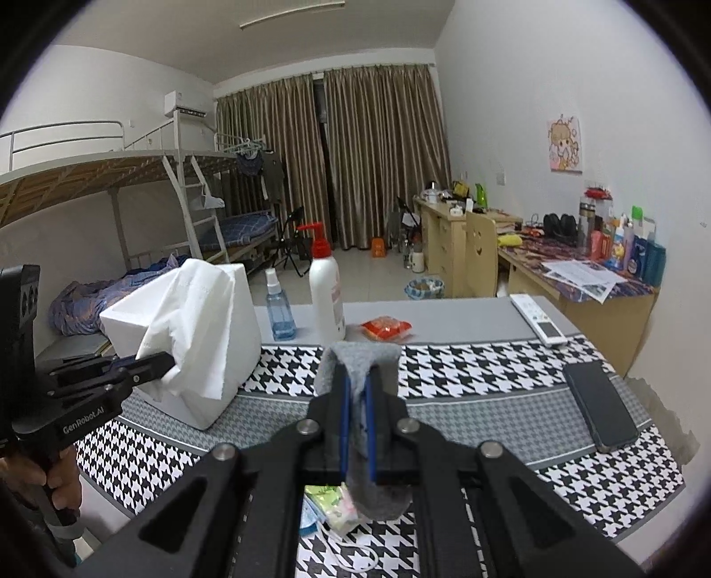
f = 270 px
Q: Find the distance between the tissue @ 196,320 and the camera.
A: Around 18.1 centimetres
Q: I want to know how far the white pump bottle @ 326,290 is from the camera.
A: Around 39.5 centimetres
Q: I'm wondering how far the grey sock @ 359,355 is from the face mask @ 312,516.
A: Around 16.9 centimetres
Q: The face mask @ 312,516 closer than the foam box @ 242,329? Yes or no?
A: Yes
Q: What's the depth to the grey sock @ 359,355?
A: Around 12.4 centimetres
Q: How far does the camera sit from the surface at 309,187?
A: Around 357.7 centimetres
